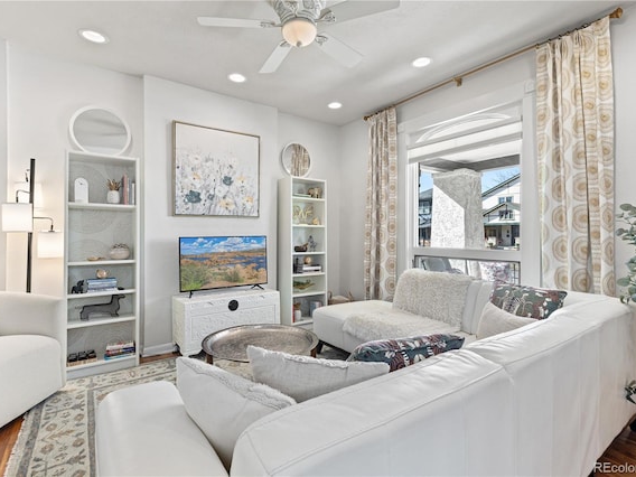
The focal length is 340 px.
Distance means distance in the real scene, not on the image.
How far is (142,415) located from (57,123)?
10.2 ft

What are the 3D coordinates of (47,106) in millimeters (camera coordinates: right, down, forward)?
(-2398, -1166, 2900)

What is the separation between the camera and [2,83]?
2664 mm

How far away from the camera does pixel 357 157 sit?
461 cm

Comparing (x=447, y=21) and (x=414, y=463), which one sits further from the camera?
(x=447, y=21)

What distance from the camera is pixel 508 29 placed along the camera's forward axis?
2590 mm

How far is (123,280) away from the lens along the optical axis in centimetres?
322

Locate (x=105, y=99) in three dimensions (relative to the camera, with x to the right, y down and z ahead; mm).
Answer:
(-2033, -1335, 3149)

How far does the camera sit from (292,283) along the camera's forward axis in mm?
4145

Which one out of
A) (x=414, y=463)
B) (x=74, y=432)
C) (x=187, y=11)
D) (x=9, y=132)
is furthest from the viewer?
(x=9, y=132)

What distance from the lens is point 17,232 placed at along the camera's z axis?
2683mm

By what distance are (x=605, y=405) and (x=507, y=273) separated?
64.8 inches

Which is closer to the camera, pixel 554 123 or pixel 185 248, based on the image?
pixel 554 123

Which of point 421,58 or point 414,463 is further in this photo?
point 421,58

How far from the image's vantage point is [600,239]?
7.91ft

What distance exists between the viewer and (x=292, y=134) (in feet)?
14.6

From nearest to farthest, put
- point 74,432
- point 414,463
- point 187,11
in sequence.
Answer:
point 414,463
point 74,432
point 187,11

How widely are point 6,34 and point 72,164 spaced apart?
3.41 ft

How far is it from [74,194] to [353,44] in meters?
2.69

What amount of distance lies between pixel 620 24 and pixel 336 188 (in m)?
3.18

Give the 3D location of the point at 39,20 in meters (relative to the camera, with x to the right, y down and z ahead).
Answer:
(-2.03, -1.59, 2.39)

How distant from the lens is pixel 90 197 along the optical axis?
304 centimetres

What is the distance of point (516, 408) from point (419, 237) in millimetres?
3005
